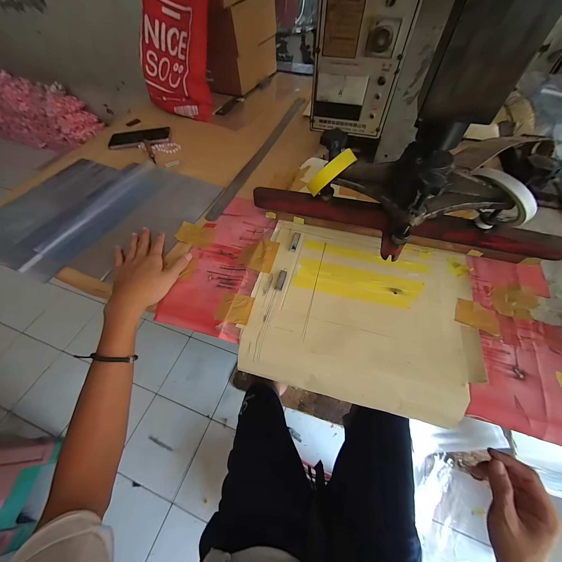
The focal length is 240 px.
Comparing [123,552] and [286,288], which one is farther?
[123,552]

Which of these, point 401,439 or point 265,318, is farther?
point 401,439

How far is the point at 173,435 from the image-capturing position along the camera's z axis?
1.042m

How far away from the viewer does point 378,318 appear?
35.2 cm

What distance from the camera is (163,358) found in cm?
114.4

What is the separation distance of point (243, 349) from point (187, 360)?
0.964 metres

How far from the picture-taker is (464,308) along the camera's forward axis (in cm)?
36.3

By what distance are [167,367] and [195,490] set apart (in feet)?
1.691

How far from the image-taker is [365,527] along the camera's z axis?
1.237 ft

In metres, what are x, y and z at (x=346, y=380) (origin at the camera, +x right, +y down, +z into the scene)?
(0.092, 0.139, 0.331)

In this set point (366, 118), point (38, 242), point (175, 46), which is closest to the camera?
point (38, 242)

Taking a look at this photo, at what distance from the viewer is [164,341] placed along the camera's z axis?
114.7 centimetres

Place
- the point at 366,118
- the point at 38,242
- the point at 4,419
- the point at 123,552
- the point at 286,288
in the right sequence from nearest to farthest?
the point at 286,288, the point at 38,242, the point at 366,118, the point at 123,552, the point at 4,419

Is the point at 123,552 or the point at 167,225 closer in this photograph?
the point at 167,225

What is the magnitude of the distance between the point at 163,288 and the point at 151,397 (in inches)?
38.74

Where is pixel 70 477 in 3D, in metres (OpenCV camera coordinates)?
(-0.250, 0.233, 0.281)

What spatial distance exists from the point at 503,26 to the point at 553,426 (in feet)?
1.378

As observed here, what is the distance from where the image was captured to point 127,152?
63.5cm

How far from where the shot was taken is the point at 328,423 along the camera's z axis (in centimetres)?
101.8

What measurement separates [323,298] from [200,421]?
1.019 meters

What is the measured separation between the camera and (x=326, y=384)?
32.7 centimetres

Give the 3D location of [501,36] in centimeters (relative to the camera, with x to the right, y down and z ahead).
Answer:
(18.2, -20.2, 19.5)

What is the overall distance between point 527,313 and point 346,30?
545 millimetres
